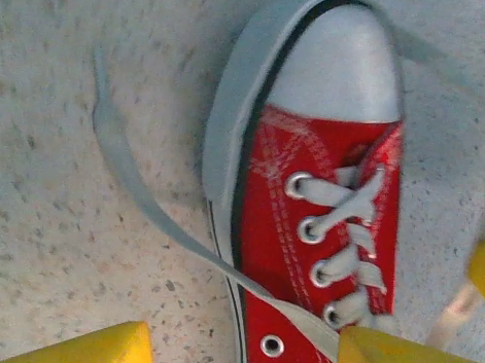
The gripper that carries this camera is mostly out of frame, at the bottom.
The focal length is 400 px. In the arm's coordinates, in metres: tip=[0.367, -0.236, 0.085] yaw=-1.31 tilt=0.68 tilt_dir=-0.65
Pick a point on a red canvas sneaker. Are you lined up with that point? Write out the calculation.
Red canvas sneaker: at (302, 158)
Spot straight below the gripper: (144, 276)
Gap right in the picture: about 0.042 m
Gap up in the picture: about 0.045 m
Picture right, in the arm's axes = (cos(yaw), sin(yaw)) = (cos(-1.31), sin(-1.31)) = (0.258, -0.966)
Picture up, in the arm's axes = (-sin(yaw), cos(yaw)) = (0.966, 0.258)
Move = gap right * picture right + gap up * picture up = 0.042 * (0.258, -0.966) + 0.045 * (0.966, 0.258) = (0.054, -0.029) m
New position = tip + move = (0.367, -0.236) + (0.054, -0.029) = (0.421, -0.265) m
Length of the move = sqrt(0.054^2 + (-0.029)^2) = 0.061 m
Lined up (within 0.02 m)? 0.061 >= 0.02, so no
